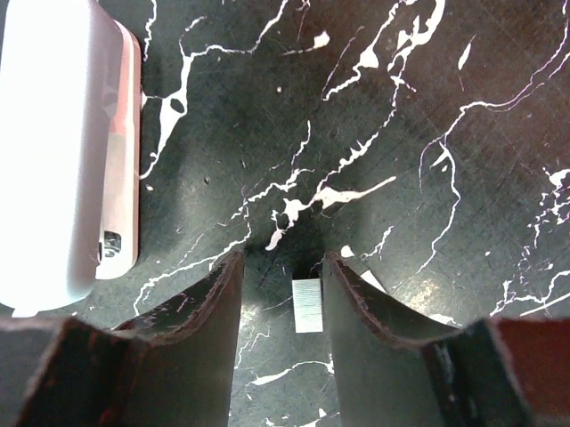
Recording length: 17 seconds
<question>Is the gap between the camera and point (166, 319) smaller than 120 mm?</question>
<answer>yes</answer>
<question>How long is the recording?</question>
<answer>The recording is 17 seconds long.</answer>
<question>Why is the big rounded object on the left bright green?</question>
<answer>It isn't green; it's white.</answer>
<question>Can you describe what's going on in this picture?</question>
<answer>Two dark gripper fingers reach in from the bottom over a dark surface streaked with white veins. A small pale rectangular piece lies between the fingertips, and a smooth white object with rounded edges sits at the left.</answer>
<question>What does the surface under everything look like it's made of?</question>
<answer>It looks like dark marble or a marble-patterned material.</answer>
